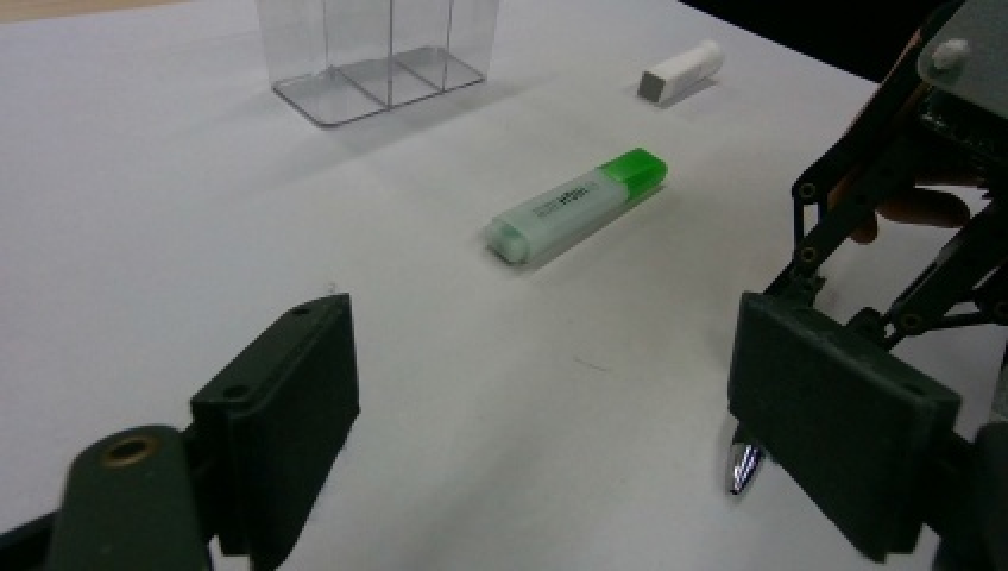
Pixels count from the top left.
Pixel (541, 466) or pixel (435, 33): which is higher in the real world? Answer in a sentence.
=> It's pixel (435, 33).
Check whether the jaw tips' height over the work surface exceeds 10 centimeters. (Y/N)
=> N.
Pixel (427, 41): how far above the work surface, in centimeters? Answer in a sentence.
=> Its height is 3.6 centimeters.
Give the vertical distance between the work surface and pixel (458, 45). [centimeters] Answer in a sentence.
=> Its height is 3.0 centimeters.
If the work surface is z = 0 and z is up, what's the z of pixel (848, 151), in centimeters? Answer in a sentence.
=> It's 8.2 centimeters up.
